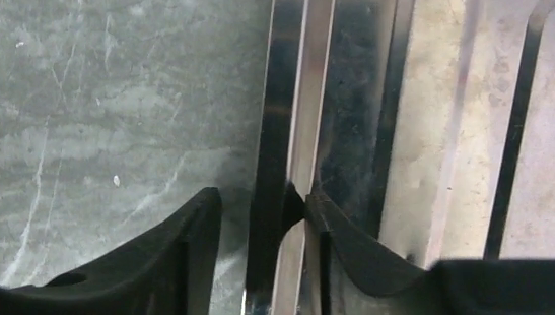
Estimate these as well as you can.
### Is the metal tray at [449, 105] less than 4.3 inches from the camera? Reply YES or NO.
NO

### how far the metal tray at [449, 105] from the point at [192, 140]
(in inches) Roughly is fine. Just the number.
3

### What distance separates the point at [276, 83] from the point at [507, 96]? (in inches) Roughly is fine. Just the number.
3

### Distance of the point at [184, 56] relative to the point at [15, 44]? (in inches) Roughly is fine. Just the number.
2

